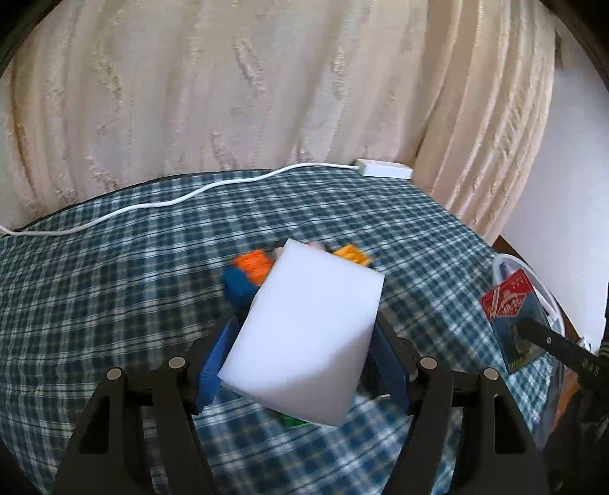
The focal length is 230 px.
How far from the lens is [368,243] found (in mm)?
319

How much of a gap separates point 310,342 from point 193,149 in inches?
15.11

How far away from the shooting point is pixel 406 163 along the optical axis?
0.58 m

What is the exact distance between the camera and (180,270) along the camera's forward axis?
0.752ft

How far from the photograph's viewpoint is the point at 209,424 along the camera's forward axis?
0.417 feet

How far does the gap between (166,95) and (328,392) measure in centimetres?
39.7

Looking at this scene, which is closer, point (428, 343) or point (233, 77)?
point (428, 343)

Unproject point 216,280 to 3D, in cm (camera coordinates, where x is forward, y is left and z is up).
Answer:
(23.1, 8.7, -2.8)

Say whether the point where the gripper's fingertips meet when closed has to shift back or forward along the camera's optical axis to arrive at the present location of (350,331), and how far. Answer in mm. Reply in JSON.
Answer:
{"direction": "back", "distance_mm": 29}

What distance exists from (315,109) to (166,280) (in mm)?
381

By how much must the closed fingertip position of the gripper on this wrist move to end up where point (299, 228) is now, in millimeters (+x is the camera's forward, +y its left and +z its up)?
(187, 1, 68)

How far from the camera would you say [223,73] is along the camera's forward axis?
0.27 metres

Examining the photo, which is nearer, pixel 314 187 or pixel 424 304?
pixel 424 304

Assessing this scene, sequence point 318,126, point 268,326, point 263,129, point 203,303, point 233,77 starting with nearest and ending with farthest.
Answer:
point 268,326
point 203,303
point 233,77
point 263,129
point 318,126

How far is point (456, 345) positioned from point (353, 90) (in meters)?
0.46

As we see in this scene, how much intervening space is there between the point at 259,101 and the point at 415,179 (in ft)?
1.50

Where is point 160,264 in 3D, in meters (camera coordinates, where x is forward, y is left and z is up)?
(0.229, 0.159, -0.013)

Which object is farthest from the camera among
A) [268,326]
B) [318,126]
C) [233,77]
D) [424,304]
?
[318,126]

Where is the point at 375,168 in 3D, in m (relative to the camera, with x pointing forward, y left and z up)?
(0.513, -0.181, 0.204)

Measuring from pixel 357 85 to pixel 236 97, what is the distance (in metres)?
0.24

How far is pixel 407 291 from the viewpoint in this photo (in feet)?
0.85

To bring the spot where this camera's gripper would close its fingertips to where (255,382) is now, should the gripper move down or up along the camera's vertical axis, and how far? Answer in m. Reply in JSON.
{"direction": "down", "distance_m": 0.018}

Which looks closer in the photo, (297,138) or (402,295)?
(402,295)

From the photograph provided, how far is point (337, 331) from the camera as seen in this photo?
0.329 ft

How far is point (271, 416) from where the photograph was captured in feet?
0.47

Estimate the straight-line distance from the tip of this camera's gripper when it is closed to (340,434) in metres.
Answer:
0.11

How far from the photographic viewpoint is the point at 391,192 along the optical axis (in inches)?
18.60
